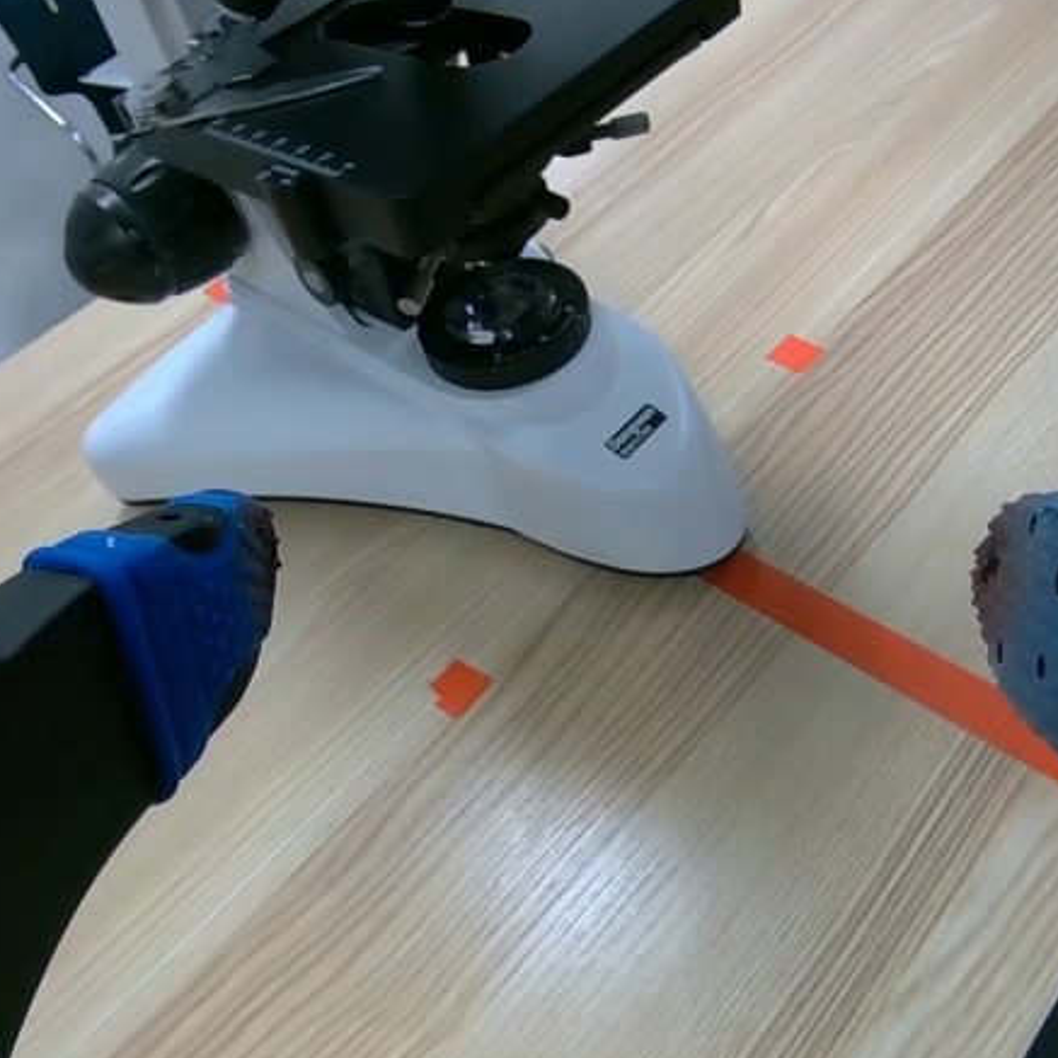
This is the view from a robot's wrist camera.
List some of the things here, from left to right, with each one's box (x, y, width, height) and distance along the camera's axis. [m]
- orange tape strip: [431, 659, 63, 62]; 0.355 m
- orange tape strip: [767, 337, 56, 36]; 0.430 m

